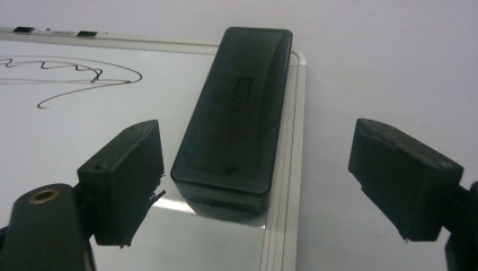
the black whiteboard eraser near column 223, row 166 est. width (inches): 1.9
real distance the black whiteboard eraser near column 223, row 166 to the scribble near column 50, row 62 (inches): 8.1
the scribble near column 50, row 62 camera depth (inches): 8.6
